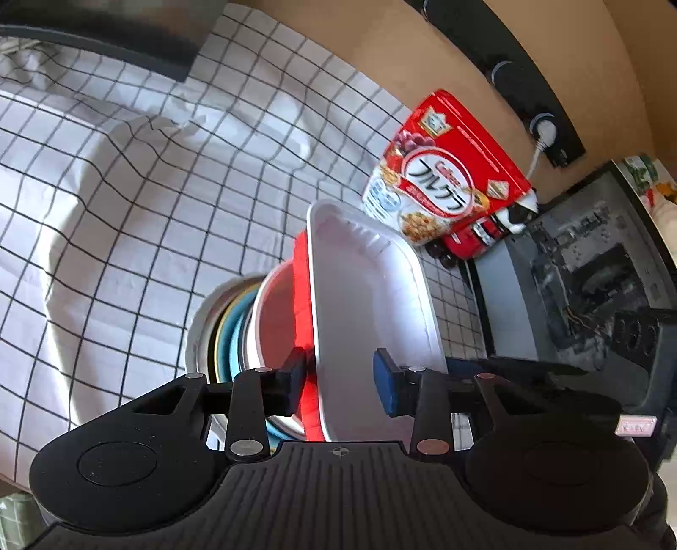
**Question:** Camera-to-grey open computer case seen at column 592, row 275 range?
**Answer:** 42.5 centimetres.

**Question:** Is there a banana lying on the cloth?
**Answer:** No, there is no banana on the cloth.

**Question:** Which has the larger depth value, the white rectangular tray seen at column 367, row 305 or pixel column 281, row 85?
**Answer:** Pixel column 281, row 85.

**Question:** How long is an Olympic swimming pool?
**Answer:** 50 metres

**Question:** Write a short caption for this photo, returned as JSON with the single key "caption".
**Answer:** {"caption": "A black gripper holding a white tray above nested bowls on a checked cloth"}

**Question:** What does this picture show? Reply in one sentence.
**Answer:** A black two-fingered gripper is at a white rectangular tray beside a stack of nested bowls on a white cloth with a dark grid pattern, with a red food bag, a cola bottle and an open computer case nearby.

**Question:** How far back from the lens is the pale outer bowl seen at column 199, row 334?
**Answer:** 23.5 centimetres.

